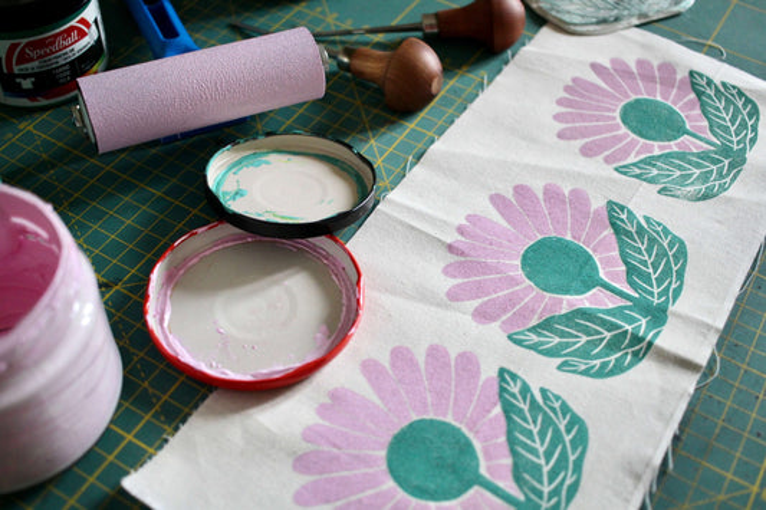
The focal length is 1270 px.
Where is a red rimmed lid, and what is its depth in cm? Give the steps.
Pixel: (253, 305)
Edges: (144, 311), (362, 302)
Span in pixels = √((362 − 144)² + (311 − 302)²) = 218 px
Physical span ≈ 7.9 cm
Distance = focal length × physical span ÷ span in pixels = 1270 × 7.9 ÷ 218 = 46.0 cm
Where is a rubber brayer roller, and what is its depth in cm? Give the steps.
Pixel: (199, 88)
Edges: (78, 117), (325, 59)
Span in pixels = √((325 − 78)² + (117 − 59)²) = 254 px
Physical span ≈ 9.8 cm
Distance = focal length × physical span ÷ span in pixels = 1270 × 9.8 ÷ 254 = 49.0 cm
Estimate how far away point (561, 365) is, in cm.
45.0
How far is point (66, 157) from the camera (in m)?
0.509
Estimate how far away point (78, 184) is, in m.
0.500
